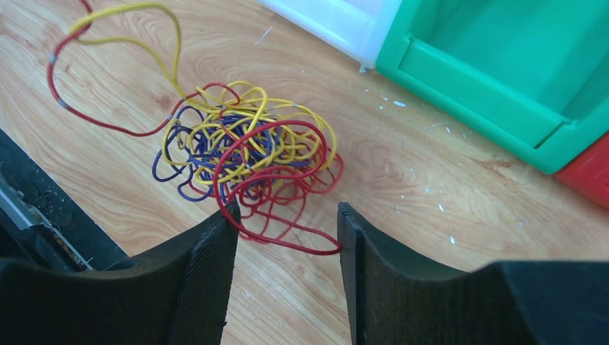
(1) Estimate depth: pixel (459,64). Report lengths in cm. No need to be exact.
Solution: 17
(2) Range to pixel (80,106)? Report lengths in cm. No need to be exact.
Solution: 29
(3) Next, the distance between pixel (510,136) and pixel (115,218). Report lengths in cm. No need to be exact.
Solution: 29
